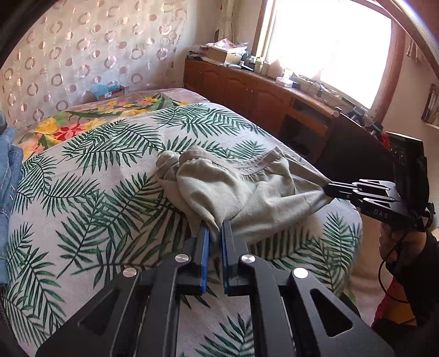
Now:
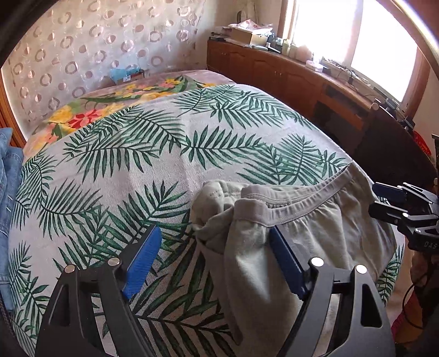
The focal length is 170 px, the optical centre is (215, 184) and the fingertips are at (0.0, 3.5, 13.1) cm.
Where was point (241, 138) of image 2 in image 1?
[203, 144]
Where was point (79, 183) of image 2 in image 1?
[79, 176]
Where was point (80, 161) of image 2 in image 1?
[79, 160]
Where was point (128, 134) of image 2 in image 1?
[117, 141]
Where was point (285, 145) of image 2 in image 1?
[238, 148]
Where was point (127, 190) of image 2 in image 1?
[118, 179]
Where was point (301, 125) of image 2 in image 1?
[255, 134]
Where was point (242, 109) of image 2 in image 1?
[207, 123]
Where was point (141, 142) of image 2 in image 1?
[128, 147]
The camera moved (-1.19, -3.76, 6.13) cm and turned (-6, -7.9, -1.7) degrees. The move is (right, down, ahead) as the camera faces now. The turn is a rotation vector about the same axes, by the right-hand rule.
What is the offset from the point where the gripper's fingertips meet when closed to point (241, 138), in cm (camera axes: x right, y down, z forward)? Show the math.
Same point in image 1: (203, 144)
Lens distortion: small
With the camera's turn undone = (203, 144) rotated by (6, 7.9, 1.7) degrees = (228, 125)
Parallax in x = 228 - 241 = -13 px
Pixels from centre = 228 - 215 = 13 px
Depth = (focal length · move right - pixels from centre · move ahead) / parallax = (170 · (-1.19) - 13 · 6.13) / (-13) = (-202.3 - 79.69) / (-13) = -281.99 / (-13) = 21.7 cm
Right of the camera ≈ 3.5 cm
Down from the camera ≈ -6.1 cm
Offset = (right, down, depth) - fingertips = (3.5, -6.1, 21.7) - (0.0, 3.5, 13.1) = (3.5, -9.6, 8.6) cm
Between the fingers? no
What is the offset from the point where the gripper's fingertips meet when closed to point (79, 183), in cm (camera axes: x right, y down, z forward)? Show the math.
Same point in image 1: (79, 176)
Lens distortion: too large to triangulate
Estimated depth ≈ 14.7 cm
Right of the camera ≈ -15.3 cm
Down from the camera ≈ -0.1 cm
Offset = (right, down, depth) - fingertips = (-15.3, -0.1, 14.7) - (0.0, 3.5, 13.1) = (-15.3, -3.6, 1.6) cm
Between the fingers? no
